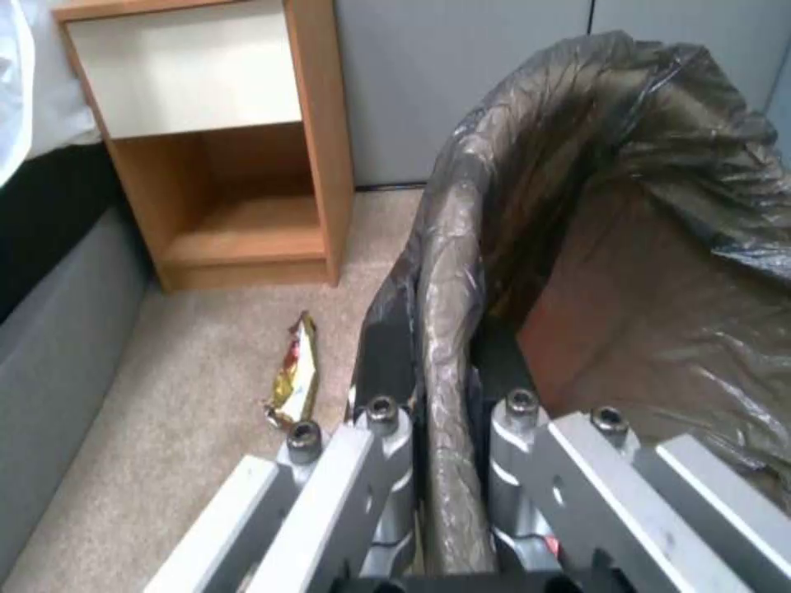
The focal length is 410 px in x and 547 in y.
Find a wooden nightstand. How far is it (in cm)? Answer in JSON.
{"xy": [215, 95], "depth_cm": 67.1}
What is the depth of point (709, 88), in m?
0.165
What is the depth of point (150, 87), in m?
0.671
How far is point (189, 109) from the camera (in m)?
0.687
